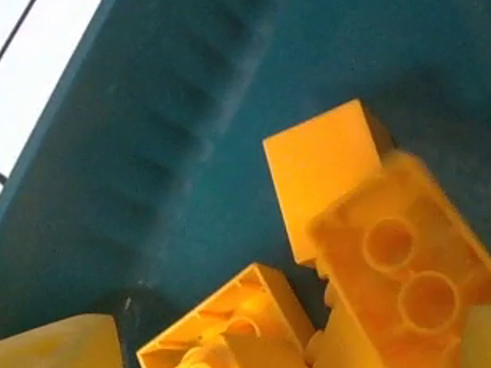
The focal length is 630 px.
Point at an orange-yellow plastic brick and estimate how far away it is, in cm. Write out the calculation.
Pixel: (317, 159)
Edges: (281, 205), (380, 160)
Apparent span = sqrt((380 - 281)^2 + (205 - 160)^2) = 109 px
Actual span ≈ 3.1 cm
Depth = focal length * actual span / apparent span = 630 * 3.1 / 109 = 17.9 cm
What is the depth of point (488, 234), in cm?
18.3
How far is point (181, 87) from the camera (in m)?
0.223
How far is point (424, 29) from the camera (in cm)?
21.6
